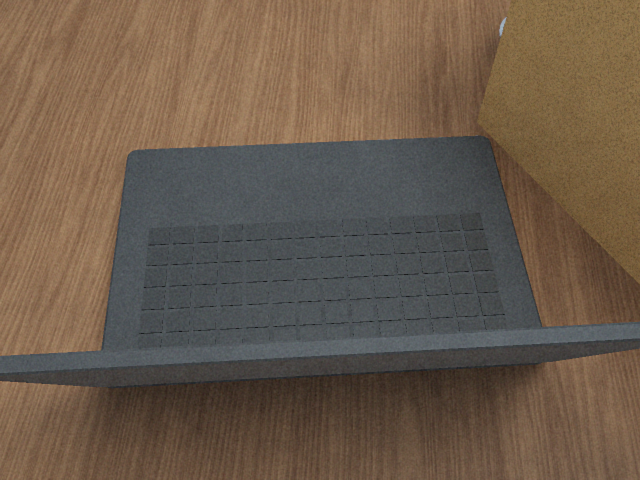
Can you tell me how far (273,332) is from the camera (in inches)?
18.68

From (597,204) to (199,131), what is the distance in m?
0.342

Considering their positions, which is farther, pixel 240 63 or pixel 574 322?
pixel 240 63

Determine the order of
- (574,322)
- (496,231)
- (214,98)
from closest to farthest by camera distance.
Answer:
1. (574,322)
2. (496,231)
3. (214,98)

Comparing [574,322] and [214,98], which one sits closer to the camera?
[574,322]

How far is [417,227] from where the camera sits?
1.732ft

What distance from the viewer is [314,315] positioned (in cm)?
48.3

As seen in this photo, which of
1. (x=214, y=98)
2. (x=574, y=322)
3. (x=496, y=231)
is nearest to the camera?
(x=574, y=322)

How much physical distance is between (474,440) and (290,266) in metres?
0.180

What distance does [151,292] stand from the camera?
0.492 meters

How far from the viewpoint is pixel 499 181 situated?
557 millimetres

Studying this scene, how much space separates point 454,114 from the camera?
2.026 feet

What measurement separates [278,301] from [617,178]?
0.264 metres

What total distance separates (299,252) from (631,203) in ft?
0.810

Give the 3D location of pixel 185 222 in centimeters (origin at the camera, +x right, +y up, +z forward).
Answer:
(-10.7, 1.4, 53.0)

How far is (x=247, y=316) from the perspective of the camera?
1.580ft

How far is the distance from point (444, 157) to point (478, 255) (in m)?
0.102

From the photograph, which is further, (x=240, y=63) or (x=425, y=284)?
(x=240, y=63)

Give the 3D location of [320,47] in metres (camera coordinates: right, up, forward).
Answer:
(0.001, 0.193, 0.669)

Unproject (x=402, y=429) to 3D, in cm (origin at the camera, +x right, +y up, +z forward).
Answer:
(5.5, -12.7, 44.9)

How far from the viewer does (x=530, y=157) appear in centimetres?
56.6

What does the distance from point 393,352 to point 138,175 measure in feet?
1.149

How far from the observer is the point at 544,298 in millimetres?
507
